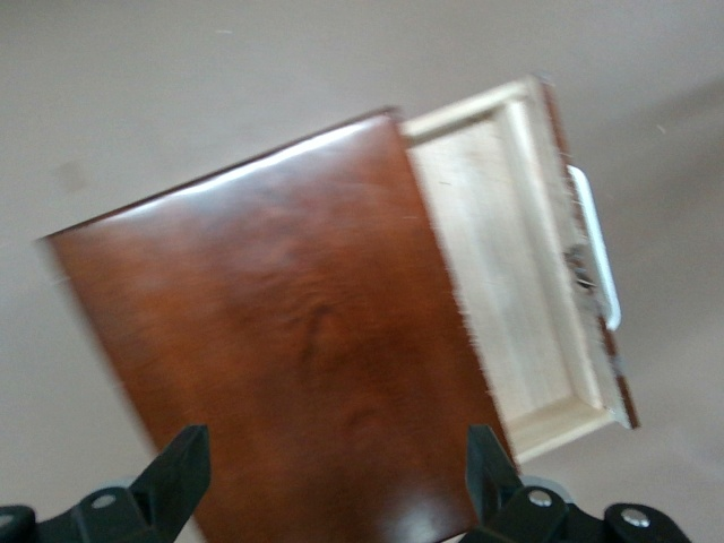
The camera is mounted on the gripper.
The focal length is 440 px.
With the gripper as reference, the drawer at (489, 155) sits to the right.
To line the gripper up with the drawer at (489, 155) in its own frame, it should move 12.3 cm to the right and 15.2 cm up.
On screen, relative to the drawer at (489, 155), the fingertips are lower.
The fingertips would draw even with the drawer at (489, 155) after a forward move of 25.2 cm.
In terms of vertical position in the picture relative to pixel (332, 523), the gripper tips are further up.
